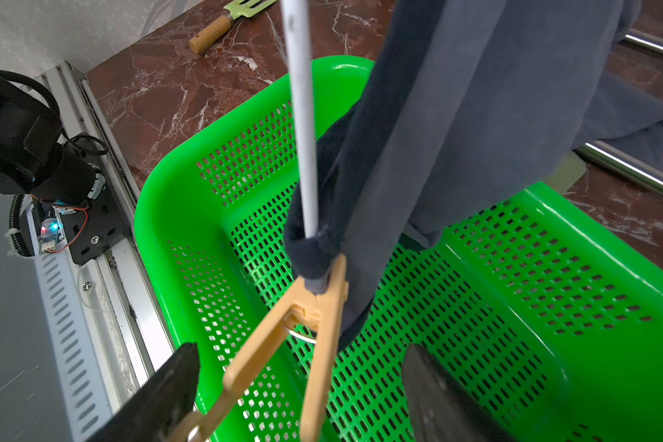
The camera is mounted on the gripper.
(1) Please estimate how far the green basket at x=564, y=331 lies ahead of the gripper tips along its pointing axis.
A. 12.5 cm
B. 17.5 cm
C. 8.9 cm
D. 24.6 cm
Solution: C
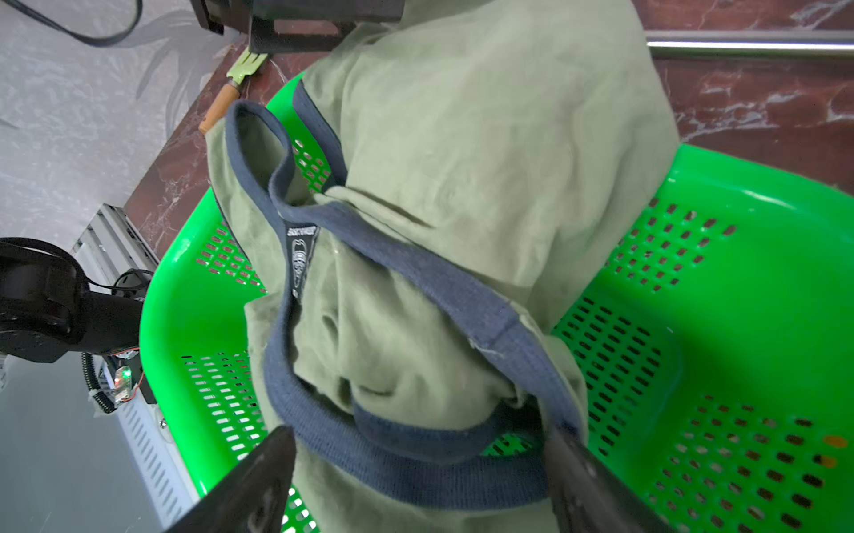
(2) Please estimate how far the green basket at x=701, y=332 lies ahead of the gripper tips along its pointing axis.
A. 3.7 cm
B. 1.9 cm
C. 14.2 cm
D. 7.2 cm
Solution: D
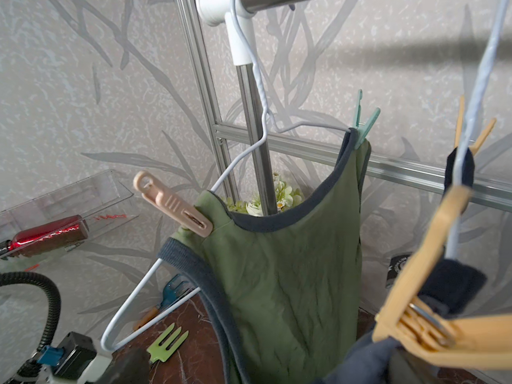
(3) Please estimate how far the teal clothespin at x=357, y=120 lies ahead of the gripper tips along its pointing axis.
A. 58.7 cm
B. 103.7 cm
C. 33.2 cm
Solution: C
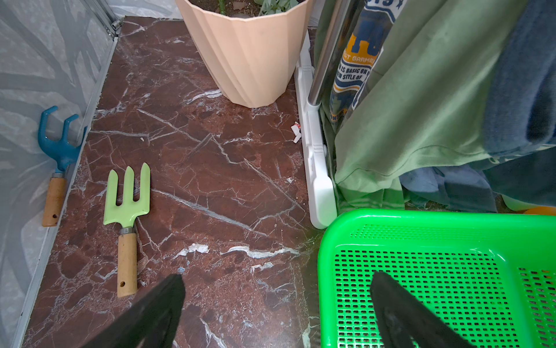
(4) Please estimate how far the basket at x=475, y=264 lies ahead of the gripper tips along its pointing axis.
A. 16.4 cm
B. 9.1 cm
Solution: A
